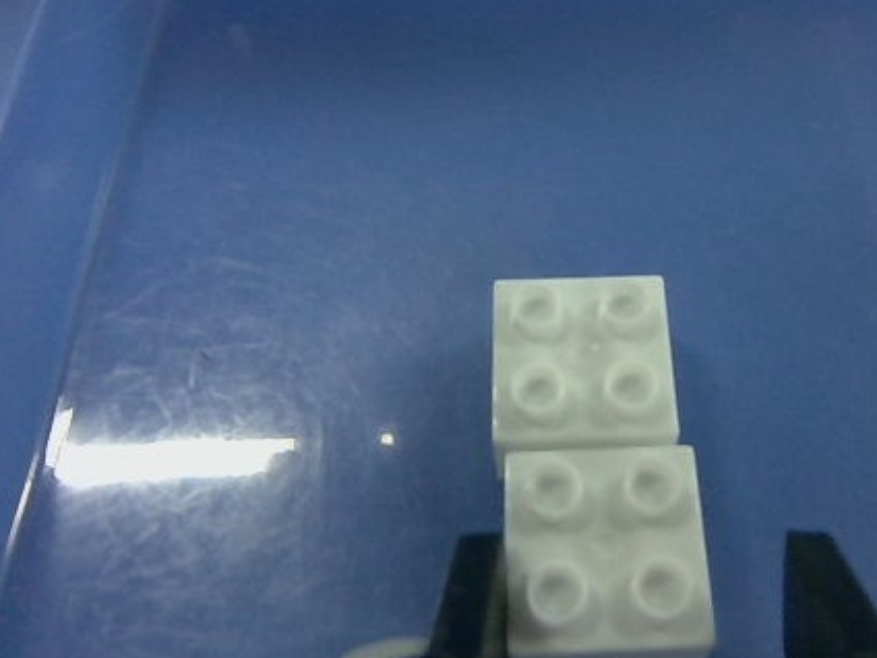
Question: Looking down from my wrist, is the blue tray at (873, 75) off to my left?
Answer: no

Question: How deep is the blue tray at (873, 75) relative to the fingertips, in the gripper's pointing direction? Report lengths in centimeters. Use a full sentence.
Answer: Only counting the approach direction, the blue tray at (873, 75) is forward of the fingertip plane by 8.7 cm.

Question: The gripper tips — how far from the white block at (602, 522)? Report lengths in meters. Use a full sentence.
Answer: The straight-line distance between the gripper tips and the white block at (602, 522) is 0.017 m.

